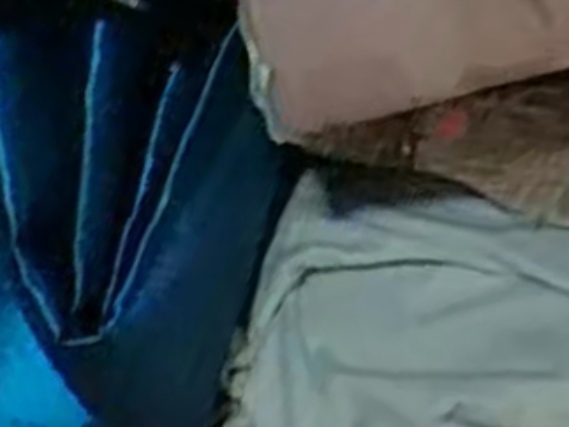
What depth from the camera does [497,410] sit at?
52.8 cm

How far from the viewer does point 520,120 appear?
55.0 centimetres

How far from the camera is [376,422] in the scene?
1.794 feet

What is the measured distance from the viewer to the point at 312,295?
22.29 inches

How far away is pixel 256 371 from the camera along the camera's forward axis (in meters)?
0.58

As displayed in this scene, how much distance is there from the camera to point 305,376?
56.2 cm

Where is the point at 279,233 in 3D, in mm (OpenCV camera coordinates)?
(-2, 8, 574)

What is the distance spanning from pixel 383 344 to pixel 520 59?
14.6 centimetres

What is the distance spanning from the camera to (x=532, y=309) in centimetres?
56.4

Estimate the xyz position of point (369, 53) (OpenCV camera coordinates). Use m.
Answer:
(0.026, -0.050, 0.445)

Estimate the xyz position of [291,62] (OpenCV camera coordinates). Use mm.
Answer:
(2, -47, 446)

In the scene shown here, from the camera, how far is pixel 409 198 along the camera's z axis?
0.57 meters

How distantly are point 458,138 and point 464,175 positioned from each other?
0.02 m

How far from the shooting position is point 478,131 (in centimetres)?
55.2
